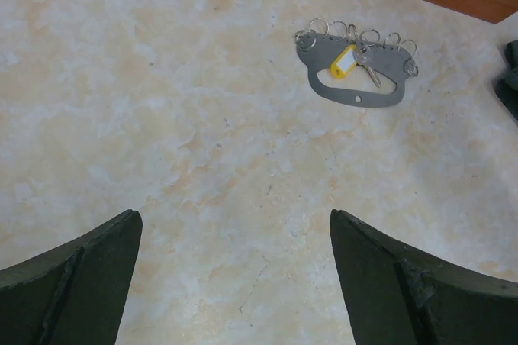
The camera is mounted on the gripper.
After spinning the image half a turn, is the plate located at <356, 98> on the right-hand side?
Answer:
no
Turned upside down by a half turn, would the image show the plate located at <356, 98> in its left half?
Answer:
yes
